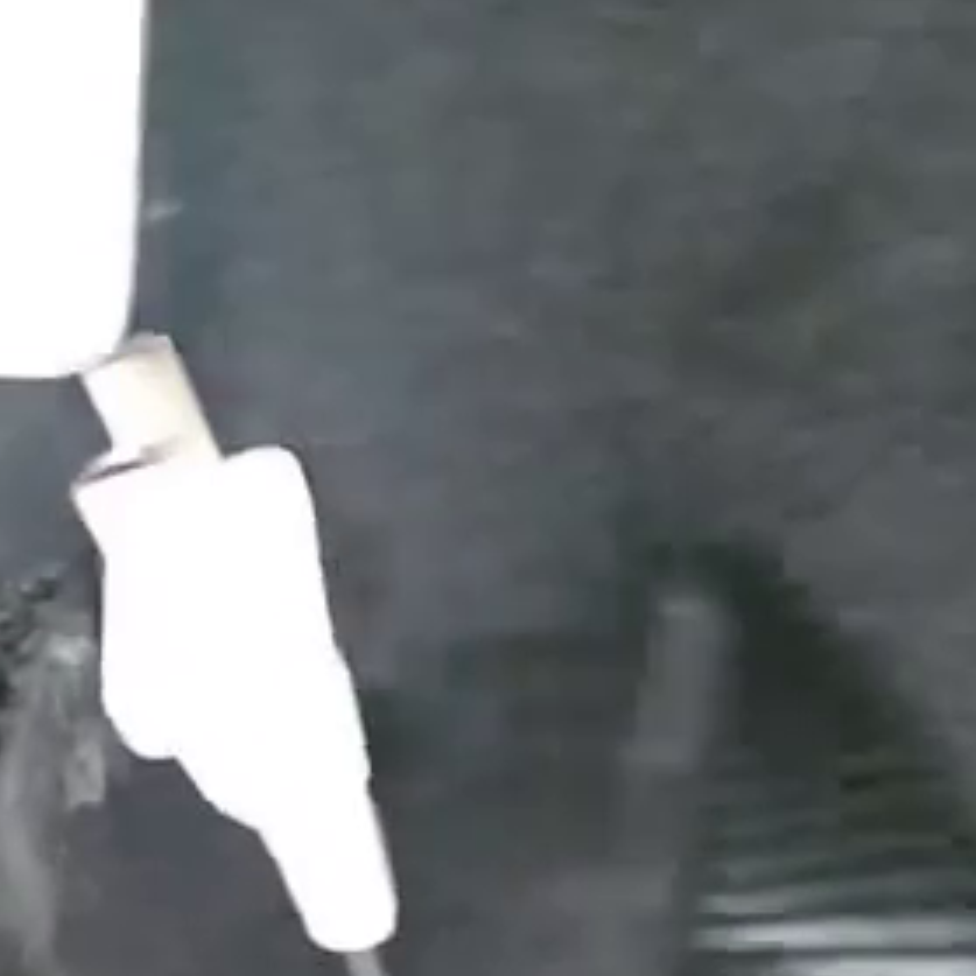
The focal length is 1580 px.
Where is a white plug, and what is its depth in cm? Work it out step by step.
Location: (215, 638)
Edge pixels: (103, 677), (335, 626)
Span in the image = √((335 - 103)² + (677 - 626)²) = 238 px
Real span ≈ 1.8 cm
Depth = focal length · real span / span in the image = 1580 · 1.8 / 238 = 11.9 cm
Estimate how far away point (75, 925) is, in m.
0.137
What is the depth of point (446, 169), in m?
0.106
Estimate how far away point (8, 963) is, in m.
0.101
